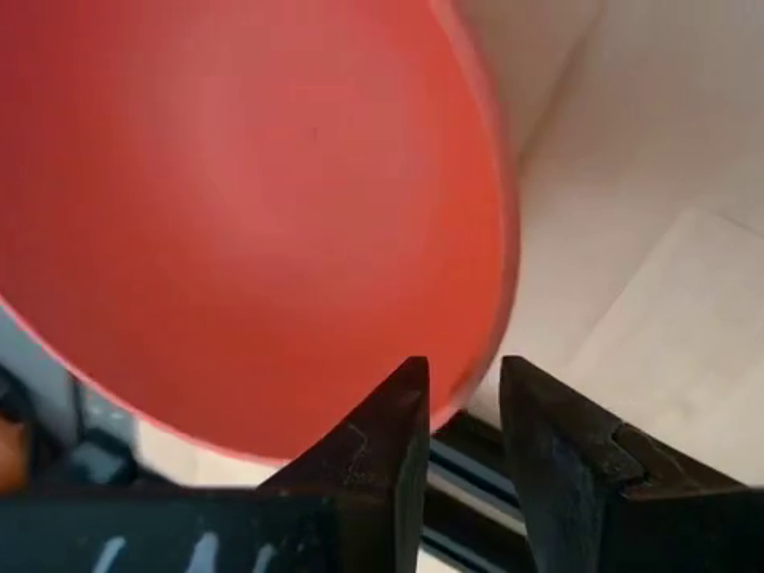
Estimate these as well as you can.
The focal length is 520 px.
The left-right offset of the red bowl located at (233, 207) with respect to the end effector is 79 millimeters to the left.
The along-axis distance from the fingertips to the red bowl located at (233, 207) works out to 83 millimeters.
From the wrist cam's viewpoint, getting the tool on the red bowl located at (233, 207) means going up.
